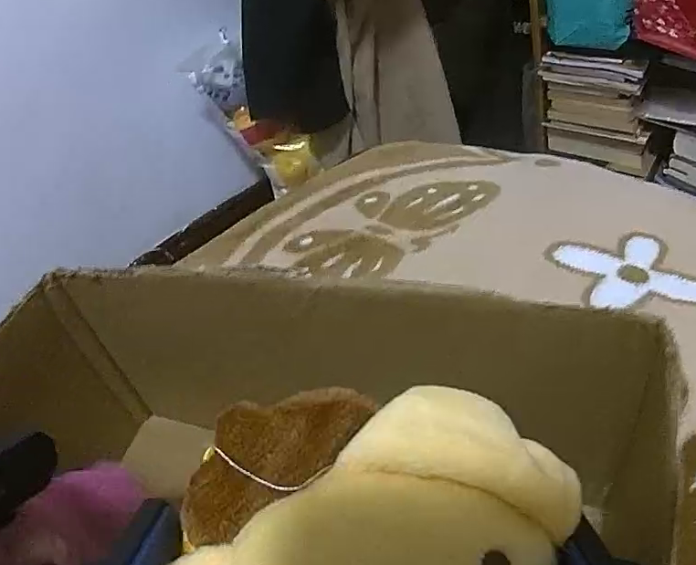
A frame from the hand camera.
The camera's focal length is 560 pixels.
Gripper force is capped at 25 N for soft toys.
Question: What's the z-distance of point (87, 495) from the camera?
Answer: 17.4 cm

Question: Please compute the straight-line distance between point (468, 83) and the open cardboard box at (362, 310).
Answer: 98.7 cm

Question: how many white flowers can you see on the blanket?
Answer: There is one white flower visible on the blanket.

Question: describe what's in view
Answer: An open cardboard box holding yellow, brown and pink plush items sits in front of a tan patterned blanket, with clothes, a hanging plastic bag and stacks of books behind.

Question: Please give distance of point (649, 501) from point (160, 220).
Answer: 120.1 cm

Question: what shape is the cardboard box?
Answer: Rectangular, open at the top

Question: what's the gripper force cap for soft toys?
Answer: The gripper force cap is 25 N.

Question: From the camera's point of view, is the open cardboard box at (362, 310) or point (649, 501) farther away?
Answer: the open cardboard box at (362, 310)

